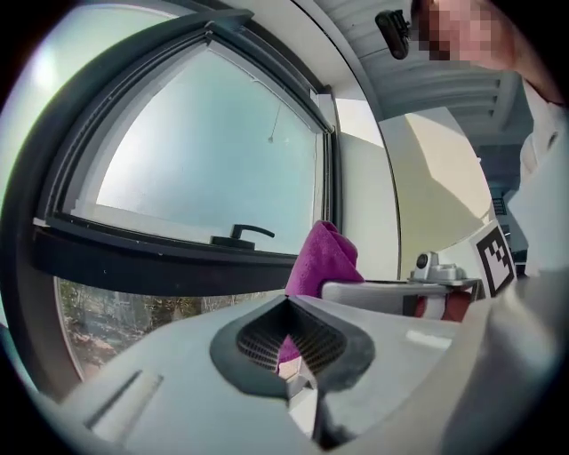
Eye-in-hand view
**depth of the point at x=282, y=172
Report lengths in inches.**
20.5

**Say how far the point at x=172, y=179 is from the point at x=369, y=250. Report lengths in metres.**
0.716

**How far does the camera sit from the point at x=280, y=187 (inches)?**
20.1

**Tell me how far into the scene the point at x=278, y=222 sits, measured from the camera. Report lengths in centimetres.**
49.5

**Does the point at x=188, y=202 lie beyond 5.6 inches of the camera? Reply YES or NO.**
YES

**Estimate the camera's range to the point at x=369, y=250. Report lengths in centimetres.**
52.7

